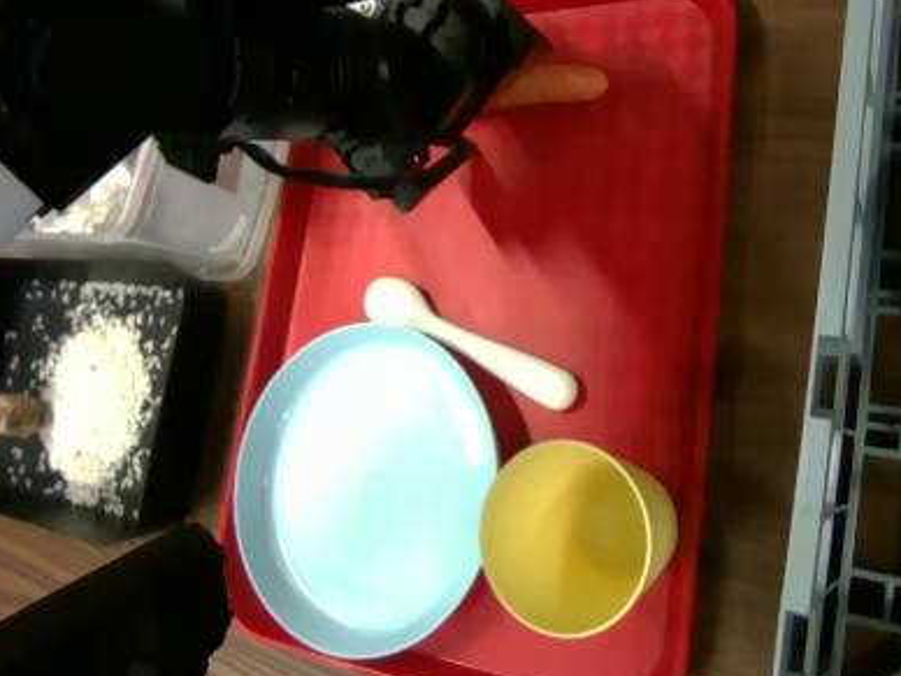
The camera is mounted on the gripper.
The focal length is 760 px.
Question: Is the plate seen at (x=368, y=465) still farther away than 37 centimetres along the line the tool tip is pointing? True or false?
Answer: False

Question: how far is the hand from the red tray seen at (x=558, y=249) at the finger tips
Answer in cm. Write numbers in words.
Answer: Thirty-four centimetres

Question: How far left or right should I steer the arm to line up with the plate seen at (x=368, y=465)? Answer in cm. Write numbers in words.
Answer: Left: twelve centimetres

